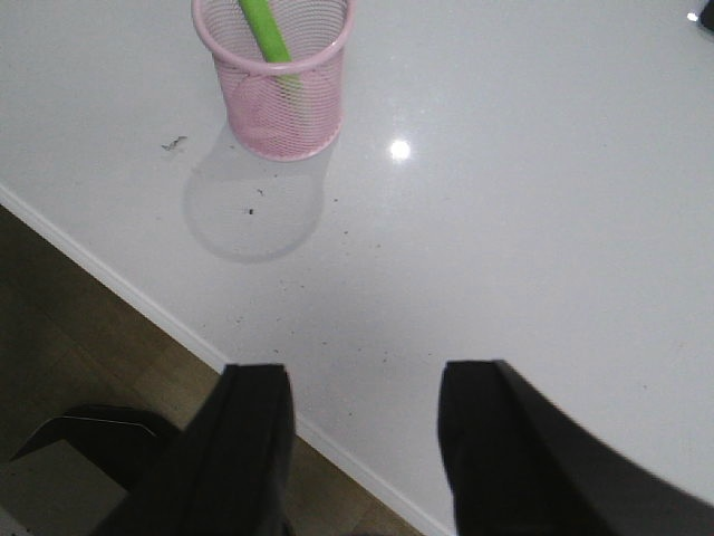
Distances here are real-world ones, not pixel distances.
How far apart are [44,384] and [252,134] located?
3.134ft

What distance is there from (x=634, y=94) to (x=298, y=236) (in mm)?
279

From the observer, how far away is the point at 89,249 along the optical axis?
353 mm

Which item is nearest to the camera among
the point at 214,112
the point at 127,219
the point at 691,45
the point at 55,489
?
the point at 127,219

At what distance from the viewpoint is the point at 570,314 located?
0.354 metres

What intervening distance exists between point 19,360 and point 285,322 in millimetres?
987

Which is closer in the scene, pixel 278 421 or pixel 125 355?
pixel 278 421

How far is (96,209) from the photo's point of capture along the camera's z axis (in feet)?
1.190

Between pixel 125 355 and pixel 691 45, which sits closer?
pixel 691 45

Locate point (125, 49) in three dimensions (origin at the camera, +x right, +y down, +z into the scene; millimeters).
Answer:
(-169, -152, 411)

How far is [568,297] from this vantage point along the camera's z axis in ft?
1.174

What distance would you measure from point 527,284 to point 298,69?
19.7 centimetres

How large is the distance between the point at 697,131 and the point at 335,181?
0.274 m

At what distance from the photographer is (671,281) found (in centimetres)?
36.6

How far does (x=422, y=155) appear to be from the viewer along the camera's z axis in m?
0.392

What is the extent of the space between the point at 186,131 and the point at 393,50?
0.168 metres

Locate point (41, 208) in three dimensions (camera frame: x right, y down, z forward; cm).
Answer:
(-20.3, -3.1, 36.1)

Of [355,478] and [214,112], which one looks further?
[214,112]

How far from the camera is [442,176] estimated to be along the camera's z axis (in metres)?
0.386

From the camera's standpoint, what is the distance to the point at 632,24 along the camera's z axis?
17.65 inches

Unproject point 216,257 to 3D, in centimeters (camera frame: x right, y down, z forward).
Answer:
(-8.8, 0.1, 35.5)

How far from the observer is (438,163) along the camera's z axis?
390 mm

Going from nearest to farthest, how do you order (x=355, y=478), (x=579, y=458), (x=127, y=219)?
(x=579, y=458)
(x=355, y=478)
(x=127, y=219)
